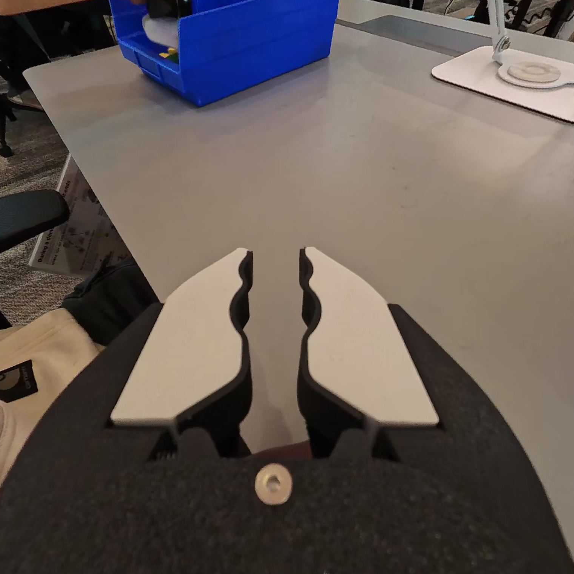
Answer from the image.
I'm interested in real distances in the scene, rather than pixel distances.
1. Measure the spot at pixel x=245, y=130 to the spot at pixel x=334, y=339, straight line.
0.365 meters
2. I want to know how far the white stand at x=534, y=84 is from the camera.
0.398 meters
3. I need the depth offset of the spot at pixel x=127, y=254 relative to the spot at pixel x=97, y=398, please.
0.715 meters
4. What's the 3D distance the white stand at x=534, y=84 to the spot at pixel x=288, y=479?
0.560 meters
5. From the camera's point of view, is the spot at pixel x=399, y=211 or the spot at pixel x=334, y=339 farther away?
the spot at pixel x=399, y=211
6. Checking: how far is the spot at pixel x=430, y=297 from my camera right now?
0.226 meters
